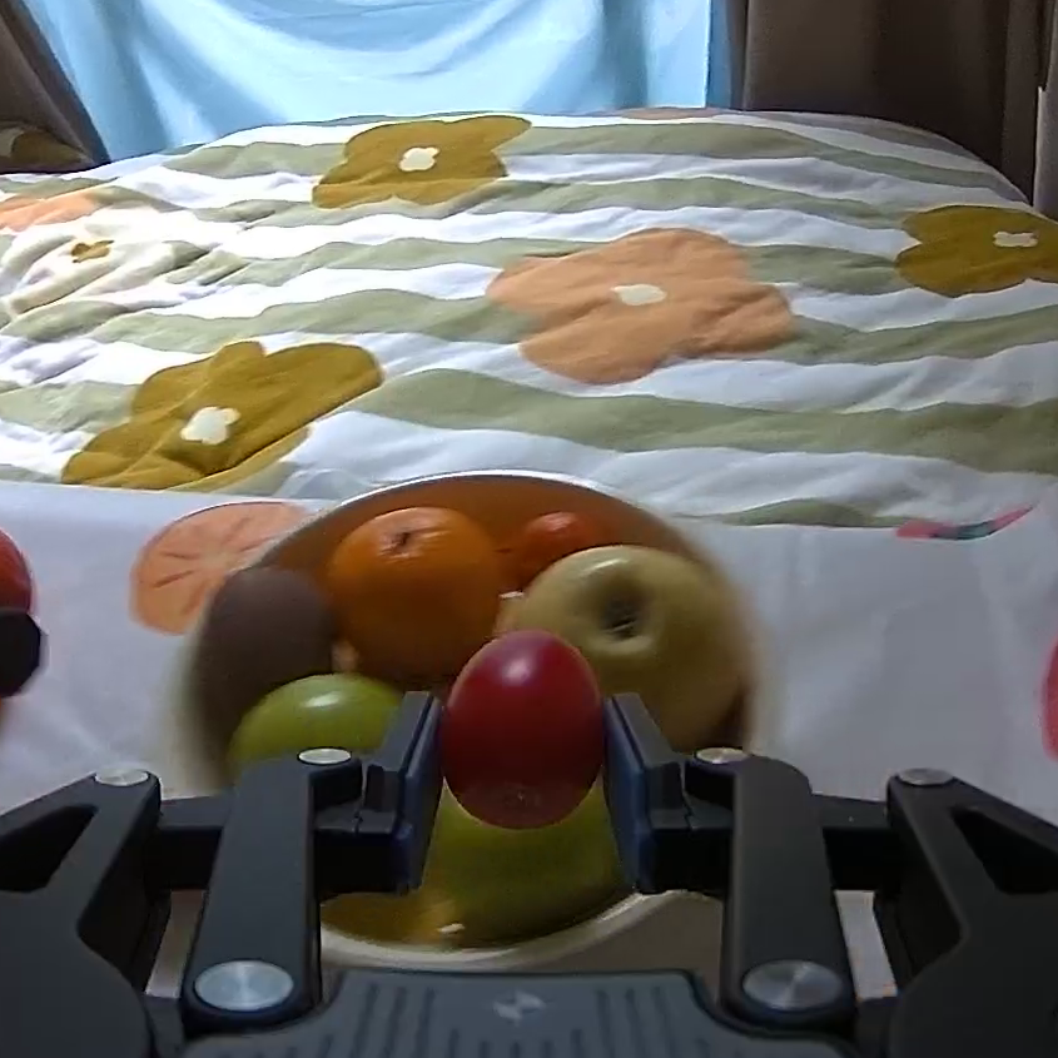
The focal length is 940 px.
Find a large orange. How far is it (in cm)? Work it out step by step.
Location: (415, 580)
Opposite edges: (338, 623), (504, 570)
Size in pixels = sqrt((504 - 338)^2 + (623 - 570)^2) = 174 px
True size: about 5.9 cm
Distance from the camera = focal length * true size / size in pixels = 940 * 5.9 / 174 = 31.9 cm
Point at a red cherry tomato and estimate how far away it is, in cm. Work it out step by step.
Location: (518, 733)
Opposite edges: (522, 630), (522, 828)
Size in pixels = 828 - 630 = 198 px
True size: about 3.0 cm
Distance from the camera = focal length * true size / size in pixels = 940 * 3.0 / 198 = 14.2 cm
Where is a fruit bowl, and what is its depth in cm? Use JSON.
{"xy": [505, 897], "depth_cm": 22.9}
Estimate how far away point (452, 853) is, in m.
0.237
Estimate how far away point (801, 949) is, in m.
0.062
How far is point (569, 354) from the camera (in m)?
0.811
